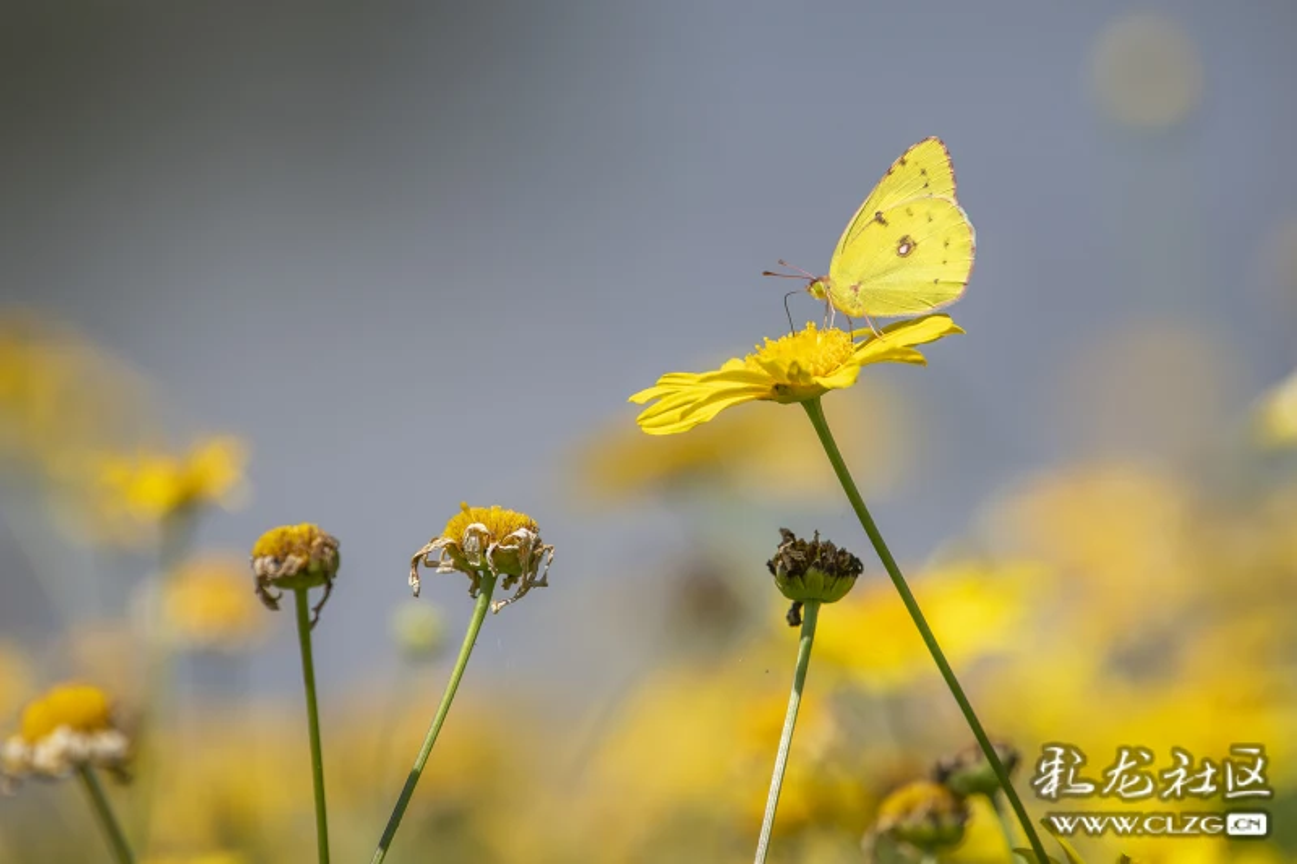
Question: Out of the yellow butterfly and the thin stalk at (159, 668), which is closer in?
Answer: the yellow butterfly

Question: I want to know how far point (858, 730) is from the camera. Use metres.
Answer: around 0.341 meters

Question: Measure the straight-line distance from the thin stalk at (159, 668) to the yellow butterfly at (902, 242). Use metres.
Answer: around 0.168 meters

